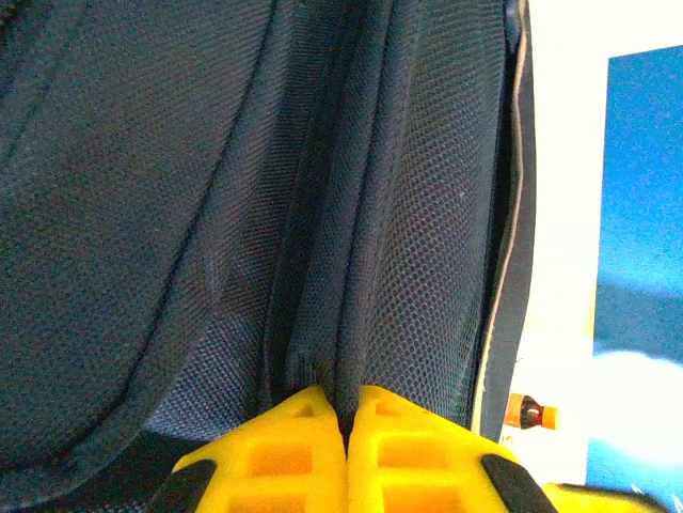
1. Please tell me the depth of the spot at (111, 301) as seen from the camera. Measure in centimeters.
9.1
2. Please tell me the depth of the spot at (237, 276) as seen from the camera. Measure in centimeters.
10.8
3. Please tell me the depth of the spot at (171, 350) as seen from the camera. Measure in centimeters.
9.7
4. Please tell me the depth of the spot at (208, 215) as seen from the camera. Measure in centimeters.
10.1
